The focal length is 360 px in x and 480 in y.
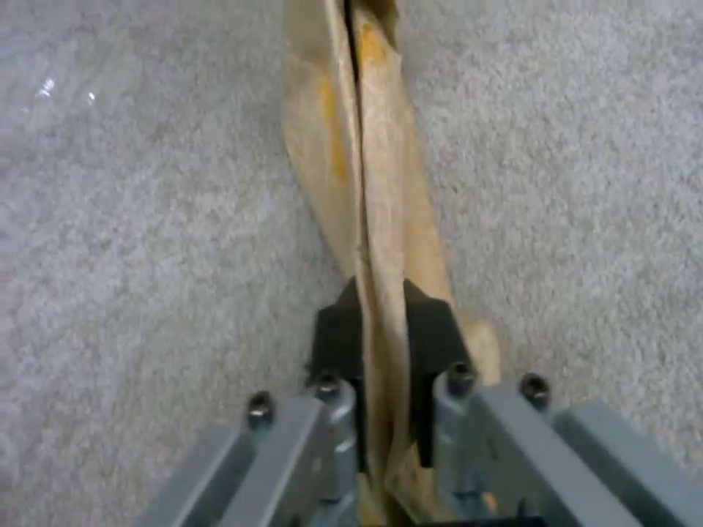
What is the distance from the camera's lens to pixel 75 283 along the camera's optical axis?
0.486 feet

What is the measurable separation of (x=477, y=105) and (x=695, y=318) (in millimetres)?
112

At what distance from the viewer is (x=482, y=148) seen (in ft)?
0.56

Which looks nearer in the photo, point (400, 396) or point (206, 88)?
point (400, 396)

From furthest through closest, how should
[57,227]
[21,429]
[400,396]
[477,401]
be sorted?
[57,227], [21,429], [400,396], [477,401]

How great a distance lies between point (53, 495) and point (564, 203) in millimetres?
218

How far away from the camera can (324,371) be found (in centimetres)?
9.0

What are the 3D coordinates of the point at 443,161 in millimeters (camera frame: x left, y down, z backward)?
(-43, -34, -169)

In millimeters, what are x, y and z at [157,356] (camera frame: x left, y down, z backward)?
(75, 28, -139)

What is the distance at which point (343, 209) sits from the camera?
0.469 feet

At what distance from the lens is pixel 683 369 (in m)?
0.14

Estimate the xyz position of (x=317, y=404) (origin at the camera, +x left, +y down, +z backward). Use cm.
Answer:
(0.7, 2.4, -7.9)

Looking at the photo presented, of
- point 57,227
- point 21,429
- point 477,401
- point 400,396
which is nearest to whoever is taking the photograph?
point 477,401

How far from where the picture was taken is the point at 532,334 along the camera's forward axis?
0.14 metres

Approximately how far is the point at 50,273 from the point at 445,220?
169mm

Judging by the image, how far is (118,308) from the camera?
14.5cm

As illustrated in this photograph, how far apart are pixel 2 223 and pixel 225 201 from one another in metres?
0.10

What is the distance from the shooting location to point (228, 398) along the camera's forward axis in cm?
13.5

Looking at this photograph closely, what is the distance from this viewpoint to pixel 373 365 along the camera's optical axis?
107 mm

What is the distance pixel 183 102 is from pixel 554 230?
0.18m

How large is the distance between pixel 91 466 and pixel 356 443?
102 mm

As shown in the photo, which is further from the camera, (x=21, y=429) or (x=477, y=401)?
(x=21, y=429)

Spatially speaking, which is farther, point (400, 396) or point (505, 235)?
point (505, 235)
